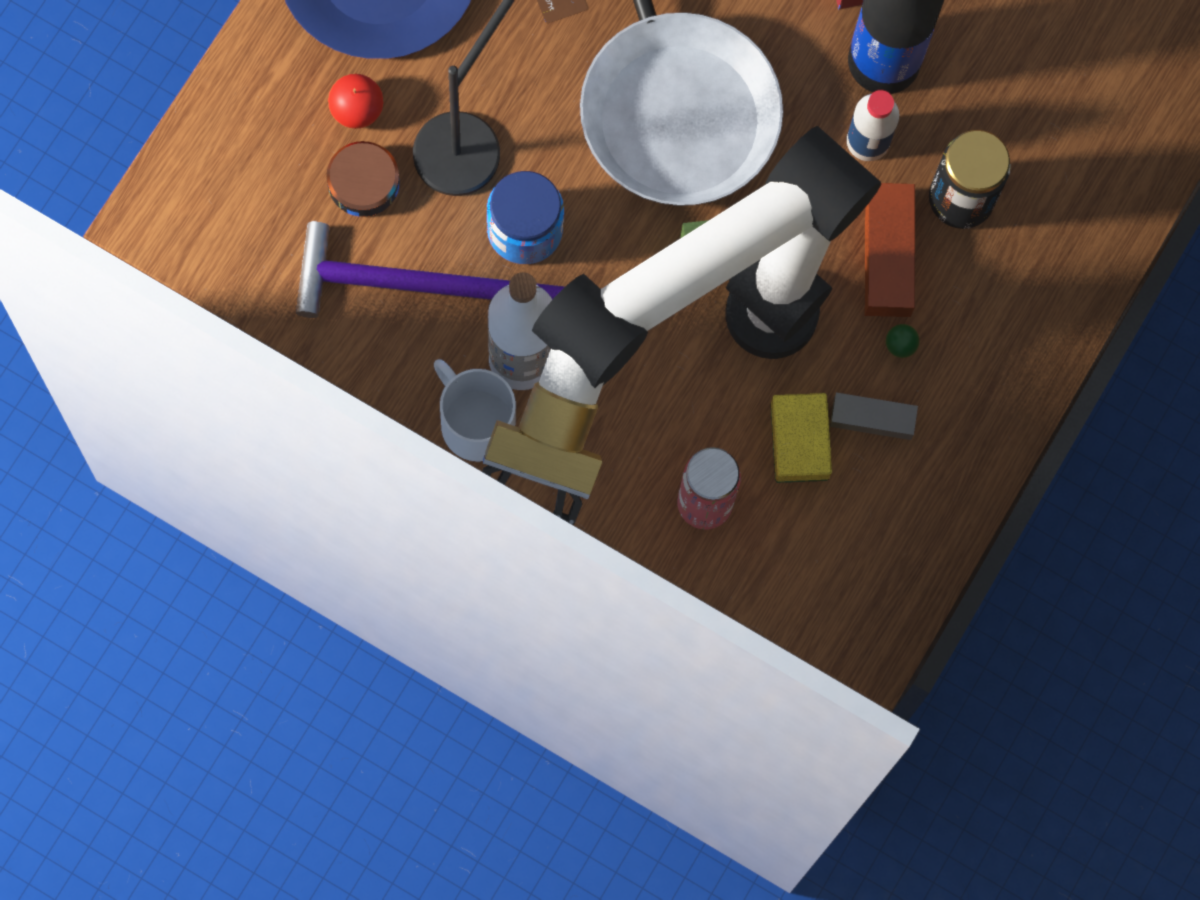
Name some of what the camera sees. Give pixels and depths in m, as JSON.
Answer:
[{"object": "ball", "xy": [902, 340], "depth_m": 3.810}, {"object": "bottle", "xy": [873, 126], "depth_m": 3.802}]

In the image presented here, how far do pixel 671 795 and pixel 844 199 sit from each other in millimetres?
1151

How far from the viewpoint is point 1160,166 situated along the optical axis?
12.832 feet

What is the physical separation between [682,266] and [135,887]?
1.507 meters

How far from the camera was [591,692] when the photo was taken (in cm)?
391.2

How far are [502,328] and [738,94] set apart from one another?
0.491 m

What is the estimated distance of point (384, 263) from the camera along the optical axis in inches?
151.75

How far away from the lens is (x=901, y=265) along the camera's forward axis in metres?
3.831

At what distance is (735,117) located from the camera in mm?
3906

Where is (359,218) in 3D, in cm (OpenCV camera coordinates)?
(-28.4, -27.4, 386.7)

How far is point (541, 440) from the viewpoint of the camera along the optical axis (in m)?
3.426

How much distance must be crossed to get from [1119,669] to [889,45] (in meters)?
1.193

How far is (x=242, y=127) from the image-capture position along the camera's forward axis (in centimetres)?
388.9

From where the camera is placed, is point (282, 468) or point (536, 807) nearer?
point (282, 468)

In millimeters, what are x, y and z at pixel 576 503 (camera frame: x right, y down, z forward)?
(-25, 57, 3470)

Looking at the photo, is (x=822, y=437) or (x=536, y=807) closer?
(x=822, y=437)

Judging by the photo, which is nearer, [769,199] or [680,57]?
[769,199]

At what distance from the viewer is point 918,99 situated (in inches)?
154.42
